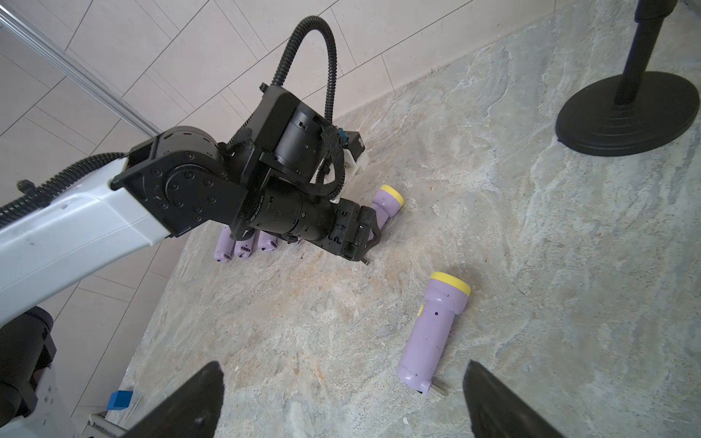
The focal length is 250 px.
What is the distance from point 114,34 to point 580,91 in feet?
3.019

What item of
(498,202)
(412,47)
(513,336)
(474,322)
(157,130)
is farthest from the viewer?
(157,130)

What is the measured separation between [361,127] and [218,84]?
398 mm

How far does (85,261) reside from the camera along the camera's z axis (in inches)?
7.33

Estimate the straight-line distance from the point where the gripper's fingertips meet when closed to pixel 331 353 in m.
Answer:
0.287

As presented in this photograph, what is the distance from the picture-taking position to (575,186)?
0.295 metres

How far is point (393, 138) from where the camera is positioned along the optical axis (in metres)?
0.504

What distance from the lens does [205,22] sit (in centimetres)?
53.8

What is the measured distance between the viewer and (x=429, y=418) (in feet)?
0.875

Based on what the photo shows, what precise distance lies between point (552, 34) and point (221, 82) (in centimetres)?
71.0

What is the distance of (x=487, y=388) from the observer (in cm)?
7.8

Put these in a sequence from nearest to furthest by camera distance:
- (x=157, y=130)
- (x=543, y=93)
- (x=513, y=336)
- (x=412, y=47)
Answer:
(x=513, y=336), (x=543, y=93), (x=412, y=47), (x=157, y=130)

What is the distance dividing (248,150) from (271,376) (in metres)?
0.333

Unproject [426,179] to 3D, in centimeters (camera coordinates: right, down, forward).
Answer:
(14.7, -8.3, 41.3)

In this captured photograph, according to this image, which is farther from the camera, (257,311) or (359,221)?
(257,311)

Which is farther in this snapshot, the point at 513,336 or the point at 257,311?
the point at 257,311

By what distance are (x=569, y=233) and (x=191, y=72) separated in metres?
0.825

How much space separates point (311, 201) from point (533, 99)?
1.245ft

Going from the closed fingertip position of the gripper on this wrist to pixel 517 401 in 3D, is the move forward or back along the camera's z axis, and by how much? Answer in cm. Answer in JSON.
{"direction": "back", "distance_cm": 2.5}

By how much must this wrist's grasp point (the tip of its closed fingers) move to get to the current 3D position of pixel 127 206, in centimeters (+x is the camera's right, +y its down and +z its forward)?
(-15.6, -6.8, 8.5)

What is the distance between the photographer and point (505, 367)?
25.3 cm

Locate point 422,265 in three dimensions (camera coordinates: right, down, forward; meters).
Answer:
(0.118, 0.044, 0.348)

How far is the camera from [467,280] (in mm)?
309

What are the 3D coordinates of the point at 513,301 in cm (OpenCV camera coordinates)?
(19.6, 7.2, 27.5)

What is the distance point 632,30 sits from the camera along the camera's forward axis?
35.1 cm

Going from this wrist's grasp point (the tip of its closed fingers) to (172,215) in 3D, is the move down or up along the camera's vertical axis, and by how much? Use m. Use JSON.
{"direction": "up", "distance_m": 0.064}

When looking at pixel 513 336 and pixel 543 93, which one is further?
pixel 543 93
